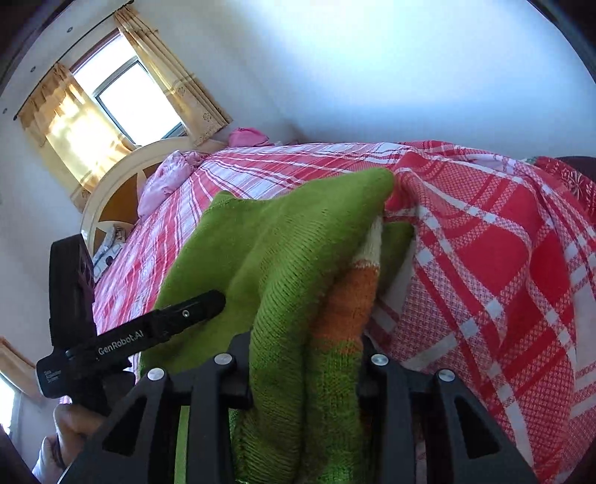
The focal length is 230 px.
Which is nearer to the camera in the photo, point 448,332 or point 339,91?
point 448,332

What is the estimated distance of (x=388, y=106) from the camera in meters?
0.992

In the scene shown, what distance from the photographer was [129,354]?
0.094 metres

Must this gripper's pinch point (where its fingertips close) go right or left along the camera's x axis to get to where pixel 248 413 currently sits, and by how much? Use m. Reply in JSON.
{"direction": "left", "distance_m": 0.020}

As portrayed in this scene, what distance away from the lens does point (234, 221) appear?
8.35 inches

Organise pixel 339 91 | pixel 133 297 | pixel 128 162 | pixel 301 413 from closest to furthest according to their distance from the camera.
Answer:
pixel 301 413, pixel 133 297, pixel 339 91, pixel 128 162

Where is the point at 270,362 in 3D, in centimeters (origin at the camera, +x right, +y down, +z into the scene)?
(-1.0, 3.7, 7.4)

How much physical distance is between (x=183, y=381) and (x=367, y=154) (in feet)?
1.059

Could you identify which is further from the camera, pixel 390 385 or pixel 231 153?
pixel 231 153

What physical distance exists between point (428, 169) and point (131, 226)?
81.70 inches

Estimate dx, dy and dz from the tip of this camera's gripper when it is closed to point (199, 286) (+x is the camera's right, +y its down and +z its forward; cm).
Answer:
(-8.5, -1.1, 4.7)

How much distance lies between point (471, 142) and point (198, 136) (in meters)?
1.843

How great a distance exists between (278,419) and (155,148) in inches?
78.27

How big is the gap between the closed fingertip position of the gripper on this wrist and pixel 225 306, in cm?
6.1

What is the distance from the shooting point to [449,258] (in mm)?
94

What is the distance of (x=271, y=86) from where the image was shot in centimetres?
161.5

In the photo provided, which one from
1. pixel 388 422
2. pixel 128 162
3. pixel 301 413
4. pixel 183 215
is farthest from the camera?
pixel 128 162

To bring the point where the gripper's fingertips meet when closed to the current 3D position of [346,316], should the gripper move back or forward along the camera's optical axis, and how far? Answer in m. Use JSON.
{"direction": "back", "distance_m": 0.044}

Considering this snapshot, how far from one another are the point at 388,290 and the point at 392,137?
1.391 metres

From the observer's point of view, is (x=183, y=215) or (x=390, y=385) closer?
(x=390, y=385)

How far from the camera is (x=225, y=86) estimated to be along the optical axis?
1.533 m

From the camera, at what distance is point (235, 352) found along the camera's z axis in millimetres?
85

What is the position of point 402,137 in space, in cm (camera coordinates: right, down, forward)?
(60.0, -69.1, 110.4)

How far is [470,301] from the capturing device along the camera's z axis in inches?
3.02

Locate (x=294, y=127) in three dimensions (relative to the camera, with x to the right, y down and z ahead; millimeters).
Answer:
(-54, -1225, 1941)

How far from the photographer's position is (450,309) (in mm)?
80
